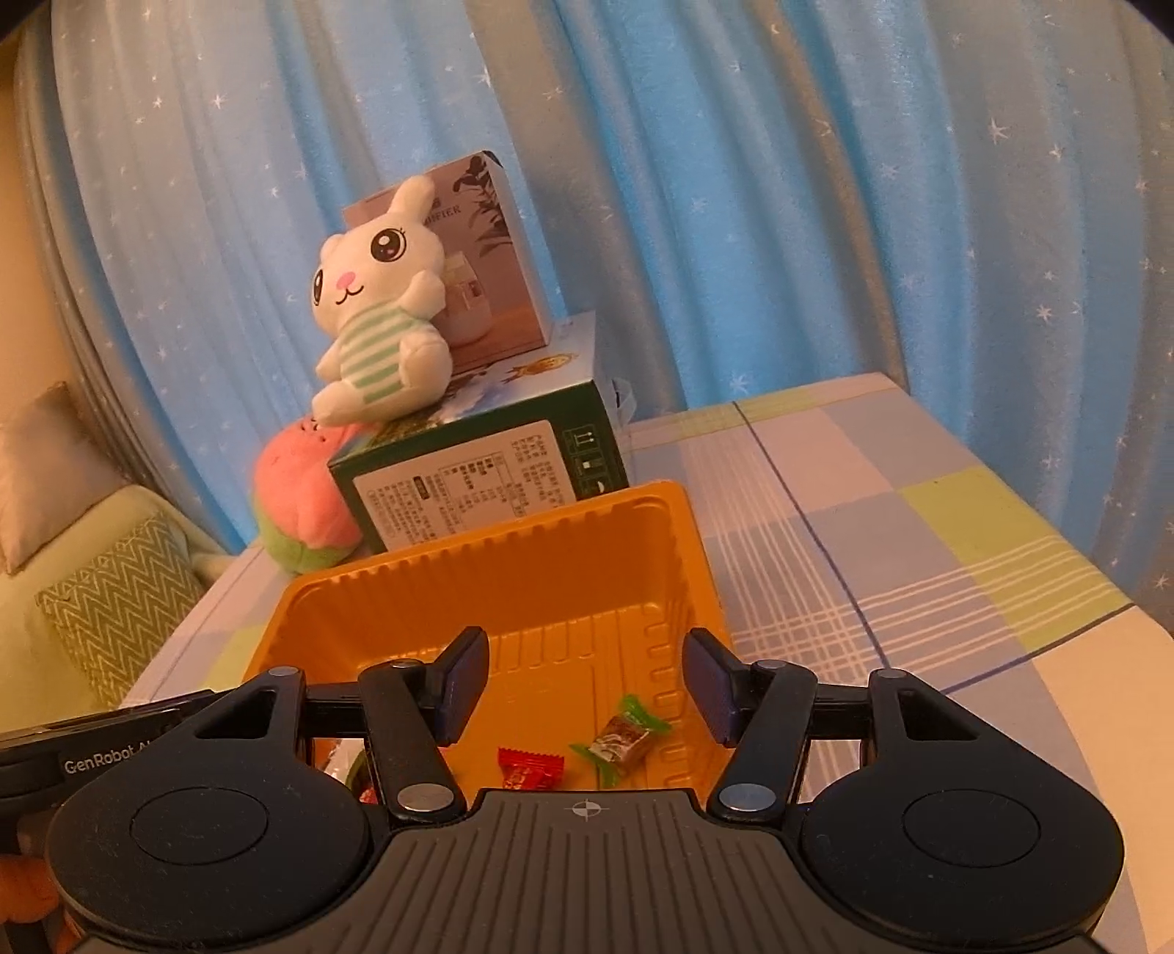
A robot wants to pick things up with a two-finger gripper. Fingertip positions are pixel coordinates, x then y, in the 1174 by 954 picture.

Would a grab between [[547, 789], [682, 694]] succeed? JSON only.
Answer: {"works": false, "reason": "blocked"}

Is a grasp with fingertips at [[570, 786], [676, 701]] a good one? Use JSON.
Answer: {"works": false, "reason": "blocked"}

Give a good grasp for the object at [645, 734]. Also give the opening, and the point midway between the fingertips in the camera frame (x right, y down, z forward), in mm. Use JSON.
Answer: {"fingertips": [[597, 718], [655, 773]], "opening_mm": 47, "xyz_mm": [18, 114, 246]}

